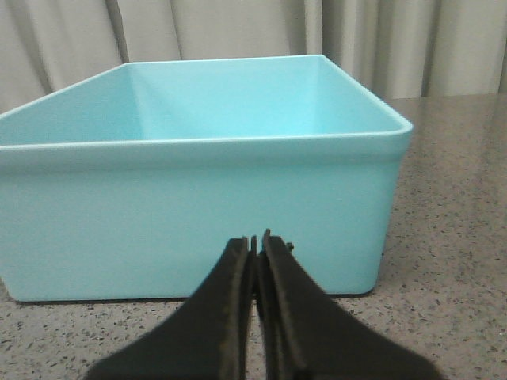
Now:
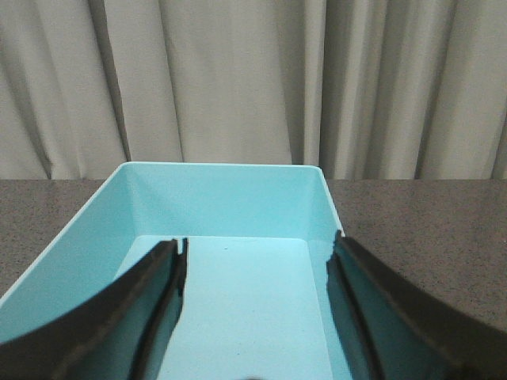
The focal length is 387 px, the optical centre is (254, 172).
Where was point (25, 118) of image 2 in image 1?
[30, 52]
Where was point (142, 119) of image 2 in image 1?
[144, 43]
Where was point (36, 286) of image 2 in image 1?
[44, 121]
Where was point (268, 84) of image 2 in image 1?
[268, 2]
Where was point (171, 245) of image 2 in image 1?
on the gripper
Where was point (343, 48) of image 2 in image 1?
out of view
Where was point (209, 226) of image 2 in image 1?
[215, 128]
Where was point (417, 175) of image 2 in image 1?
[424, 97]
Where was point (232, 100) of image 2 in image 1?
[233, 22]
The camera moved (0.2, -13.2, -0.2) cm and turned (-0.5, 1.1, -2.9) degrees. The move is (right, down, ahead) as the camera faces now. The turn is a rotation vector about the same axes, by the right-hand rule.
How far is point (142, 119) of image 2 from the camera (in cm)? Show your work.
Match in image 1: (144, 43)
Lens distortion: small
Corrected for the turn = (144, 43) rotated by (0.5, -1.1, 2.9) degrees = (142, 33)
Parallax in y = 33 - 119 = -86 px
Pixels from centre = 33 - 172 = -139 px
Depth = (focal length * move down - pixels from centre * move ahead) / parallax = (387 * (-13.2) - (-139) * (-0.2)) / (-86) = (-5108.4 - 27.8) / (-86) = -5136.2 / (-86) = 59.7 cm
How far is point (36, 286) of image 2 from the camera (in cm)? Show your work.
Match in image 1: (44, 121)
Lens distortion: small
Corrected for the turn = (44, 121) rotated by (0.5, -1.1, 2.9) degrees = (37, 106)
Parallax in y = 106 - 286 = -180 px
Pixels from centre = 106 - 172 = -66 px
Depth = (focal length * move down - pixels from centre * move ahead) / parallax = (387 * (-13.2) - (-66) * (-0.2)) / (-180) = (-5108.4 - 13.2) / (-180) = -5121.6 / (-180) = 28.5 cm
